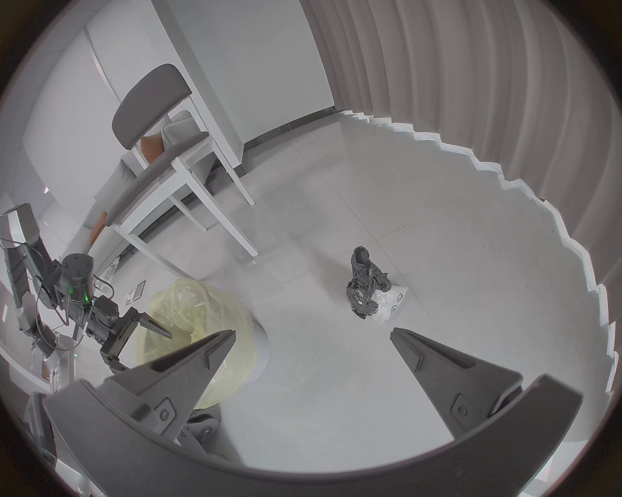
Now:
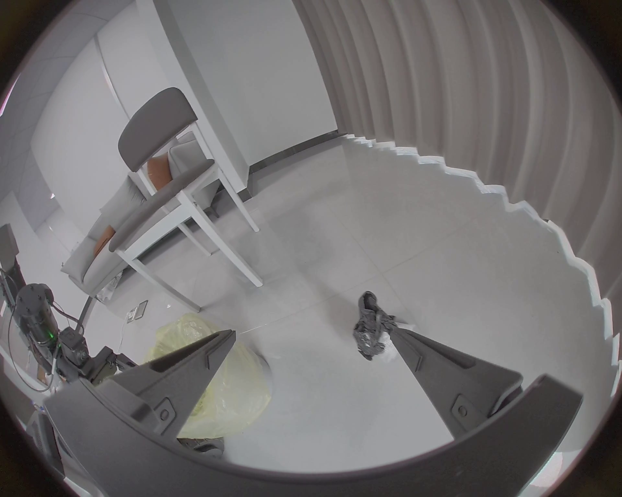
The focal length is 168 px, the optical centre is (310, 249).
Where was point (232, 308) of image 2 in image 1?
[225, 279]
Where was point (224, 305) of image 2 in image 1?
[219, 277]
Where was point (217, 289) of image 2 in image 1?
[212, 264]
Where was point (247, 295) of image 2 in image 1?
[239, 267]
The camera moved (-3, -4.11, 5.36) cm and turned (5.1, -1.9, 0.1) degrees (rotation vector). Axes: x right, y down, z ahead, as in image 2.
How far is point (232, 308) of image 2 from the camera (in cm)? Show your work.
In image 1: (225, 279)
Lens distortion: too large to triangulate
Depth ≈ 58.3 cm
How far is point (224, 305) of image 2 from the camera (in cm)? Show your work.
In image 1: (219, 277)
Lens distortion: too large to triangulate
Depth ≈ 60.4 cm
